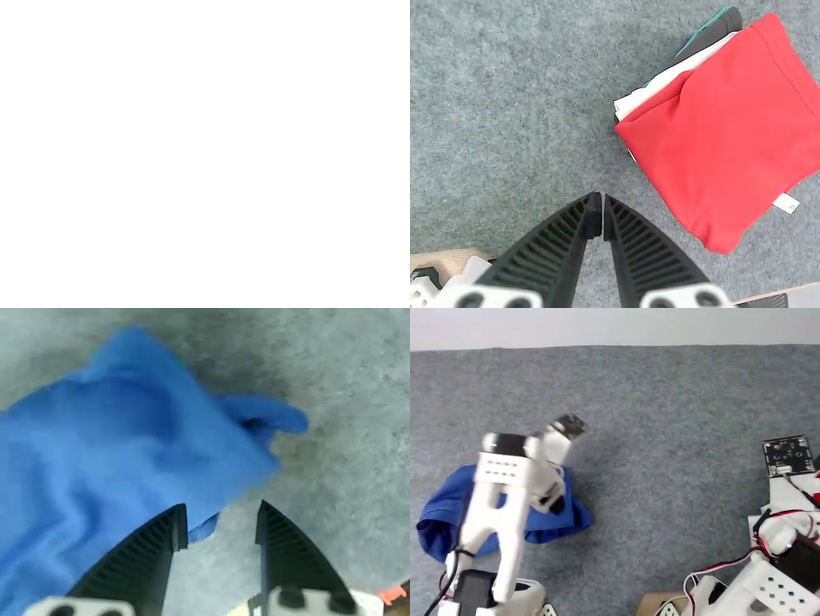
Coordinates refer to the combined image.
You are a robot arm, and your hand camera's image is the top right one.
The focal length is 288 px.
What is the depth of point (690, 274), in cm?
8.6
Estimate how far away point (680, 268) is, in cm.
8.8
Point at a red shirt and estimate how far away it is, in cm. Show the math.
Position in the image: (731, 127)
Edges: (657, 189), (806, 68)
Apparent size = √((806 - 657)² + (189 - 68)²) = 192 px
Real size ≈ 16.8 cm
Distance = focal length · real size / apparent size = 288 · 16.8 / 192 = 25.2 cm
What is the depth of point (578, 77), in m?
0.272
